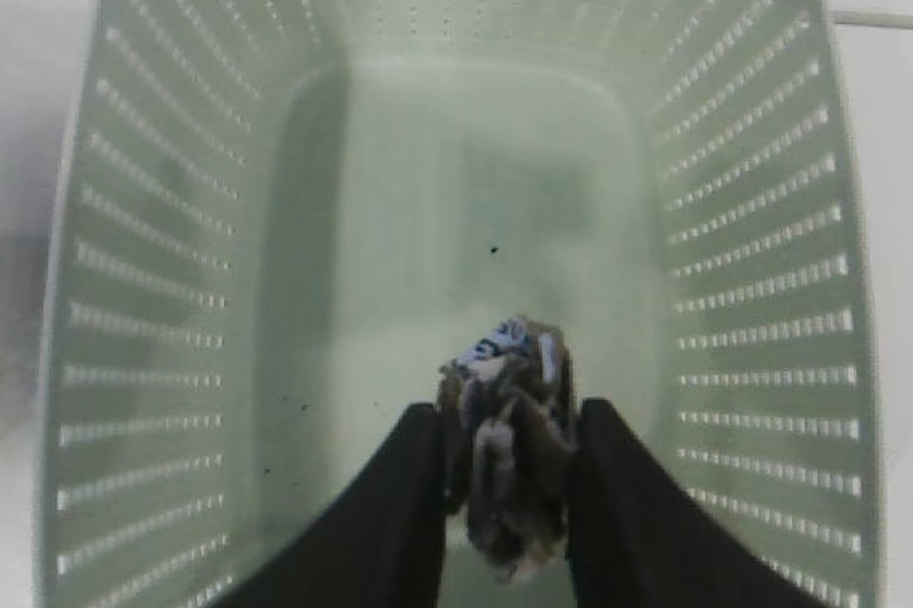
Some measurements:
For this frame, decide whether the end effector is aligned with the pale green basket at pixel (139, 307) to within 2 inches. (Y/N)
N.

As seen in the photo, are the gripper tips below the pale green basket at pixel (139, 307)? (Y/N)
Y.

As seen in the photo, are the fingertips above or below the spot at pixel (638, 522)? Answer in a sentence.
In the photo, the fingertips are above the spot at pixel (638, 522).

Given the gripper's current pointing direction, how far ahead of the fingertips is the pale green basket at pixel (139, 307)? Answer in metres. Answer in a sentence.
Ignoring sideways offset, the pale green basket at pixel (139, 307) is ahead of the fingertips along the tool axis by 0.058 metres.

